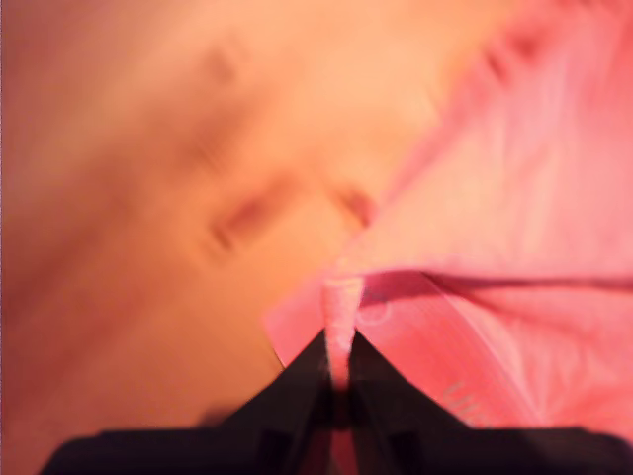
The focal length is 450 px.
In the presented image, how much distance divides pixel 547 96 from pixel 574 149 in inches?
1.08

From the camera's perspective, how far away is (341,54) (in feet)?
0.759

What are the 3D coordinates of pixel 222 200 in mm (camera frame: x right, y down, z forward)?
(-54, -24, 229)

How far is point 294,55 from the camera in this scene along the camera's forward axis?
0.240m

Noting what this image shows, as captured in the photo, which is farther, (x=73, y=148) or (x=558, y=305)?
(x=73, y=148)

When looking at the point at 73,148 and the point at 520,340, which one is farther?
the point at 73,148

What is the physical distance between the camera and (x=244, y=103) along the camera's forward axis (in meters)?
0.241

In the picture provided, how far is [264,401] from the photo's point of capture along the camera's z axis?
0.089m

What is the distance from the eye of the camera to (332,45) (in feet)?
0.770

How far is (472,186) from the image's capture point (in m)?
0.200

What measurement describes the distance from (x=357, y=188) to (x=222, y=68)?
0.367 feet

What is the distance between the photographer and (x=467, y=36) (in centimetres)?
21.4

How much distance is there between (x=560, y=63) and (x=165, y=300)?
0.699 ft

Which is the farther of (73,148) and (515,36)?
(73,148)

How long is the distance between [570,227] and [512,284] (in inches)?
1.29

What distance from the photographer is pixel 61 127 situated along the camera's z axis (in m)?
0.277

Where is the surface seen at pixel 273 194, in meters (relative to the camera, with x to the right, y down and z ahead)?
(-0.027, -0.026, 0.221)

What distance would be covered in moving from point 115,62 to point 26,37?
93mm

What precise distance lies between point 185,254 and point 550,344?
172 mm

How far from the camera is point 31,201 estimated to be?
0.267 meters

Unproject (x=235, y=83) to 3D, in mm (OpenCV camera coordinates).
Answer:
(-50, -90, 247)
